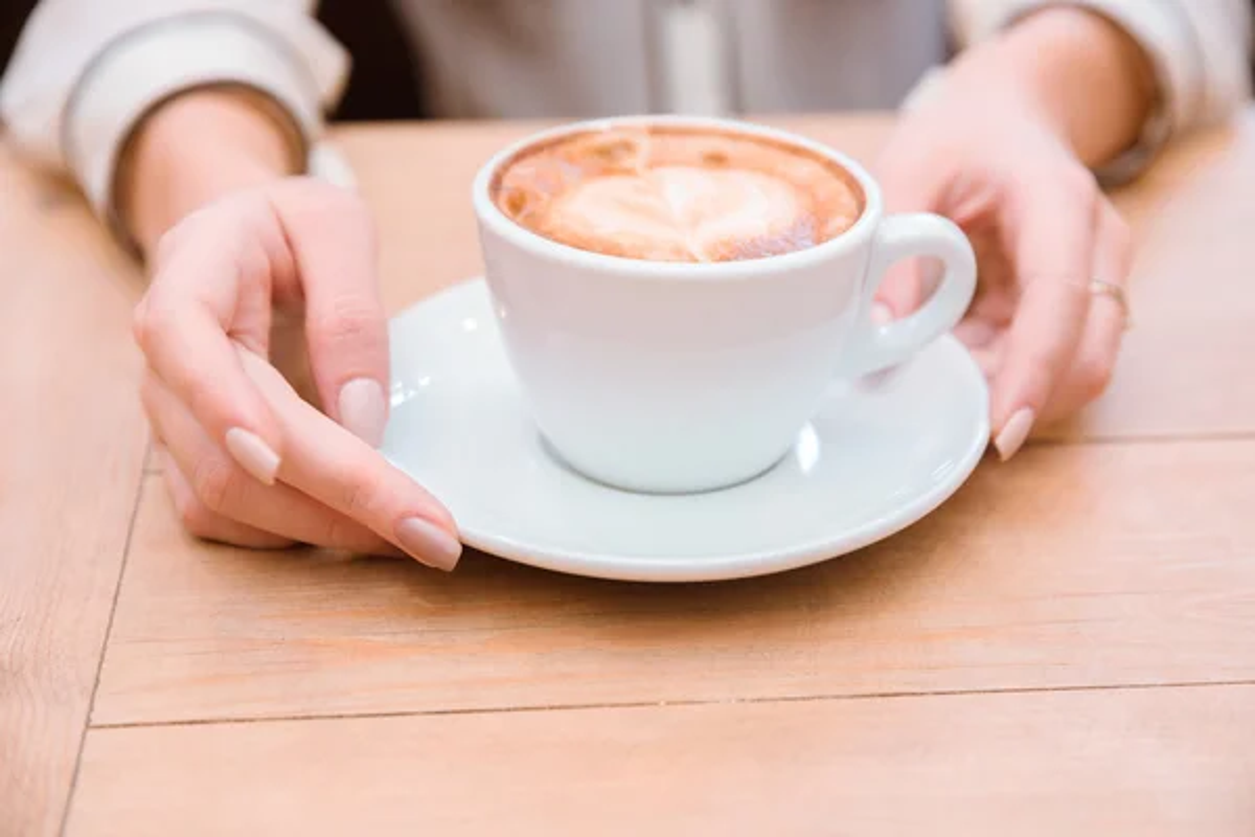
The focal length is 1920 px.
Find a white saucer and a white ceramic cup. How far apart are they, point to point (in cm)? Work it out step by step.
White saucer: pixel (672, 532), depth ≈ 47.3 cm
White ceramic cup: pixel (703, 331), depth ≈ 45.9 cm
Difference across the image ≈ 4.9 cm
Depth difference = 47.3 − 45.9 = 1.4 cm
Total distance = √(difference across the image² + depth difference²) = √(4.9² + 1.4²) = 5.1 cm
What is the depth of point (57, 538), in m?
0.495
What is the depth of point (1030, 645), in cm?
45.9
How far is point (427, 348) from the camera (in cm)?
54.4
